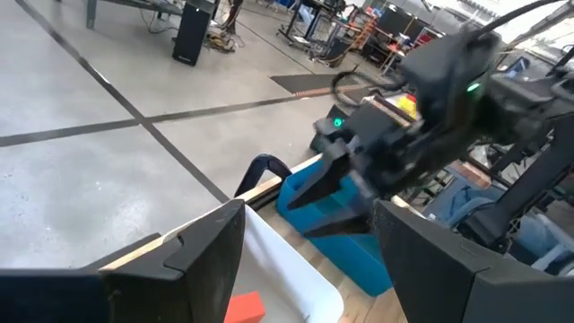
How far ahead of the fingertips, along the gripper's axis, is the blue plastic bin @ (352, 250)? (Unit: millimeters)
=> 299 millimeters
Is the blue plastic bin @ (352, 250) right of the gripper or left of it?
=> Right
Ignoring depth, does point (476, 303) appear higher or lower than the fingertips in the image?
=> Lower
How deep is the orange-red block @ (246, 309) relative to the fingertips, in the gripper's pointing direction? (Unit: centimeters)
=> 16.1 centimeters
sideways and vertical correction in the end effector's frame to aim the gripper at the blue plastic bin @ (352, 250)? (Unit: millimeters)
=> 91 millimeters right; 238 millimeters down
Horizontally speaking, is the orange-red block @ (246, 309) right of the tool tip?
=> No
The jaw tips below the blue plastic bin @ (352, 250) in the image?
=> No
